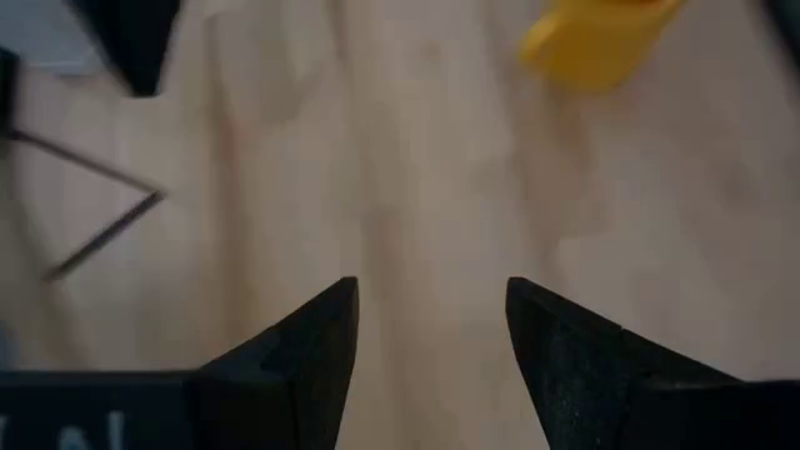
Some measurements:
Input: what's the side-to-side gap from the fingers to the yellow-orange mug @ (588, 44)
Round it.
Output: Approximately 0.11m to the right.
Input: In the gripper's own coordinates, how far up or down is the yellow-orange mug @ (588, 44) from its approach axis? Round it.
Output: Move 0.08m up.
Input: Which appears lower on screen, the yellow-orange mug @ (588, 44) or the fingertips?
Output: In the shot, the fingertips appear lower than the yellow-orange mug @ (588, 44).
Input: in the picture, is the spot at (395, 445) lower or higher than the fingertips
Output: In the picture, the spot at (395, 445) appears lower than the fingertips.
